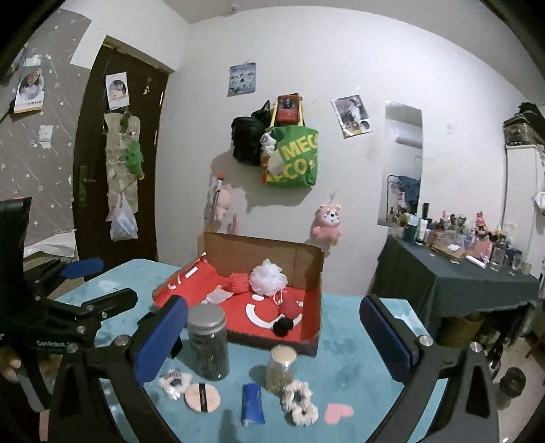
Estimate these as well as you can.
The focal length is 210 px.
[request] Tell me whether the surface at column 174, row 327 is closer to the camera than the surface at column 355, row 75. (yes/no)
[reply] yes
[request] Pick the nearer of the surface at column 304, row 234 and the surface at column 390, row 244. Reply in plain English.
[reply] The surface at column 390, row 244 is the nearer one.
[request] the depth at the surface at column 186, row 113? Roughly is fine. Reply in plain English.
[reply] About 1.35 meters from the camera.
[request] Could you estimate how far the surface at column 106, row 229 is from the camera? Roughly is fine. Reply in plain English.
[reply] 1.09 meters, roughly.
[request] Depth to the surface at column 198, row 271, please. Roughly is fine. Reply in plain English.
[reply] Maybe 0.57 meters.
[request] What's the length of the vector from the surface at column 355, row 75 to the surface at column 174, row 327? Roughly is fine. Reply in plain English.
[reply] The distance is about 1.62 meters.
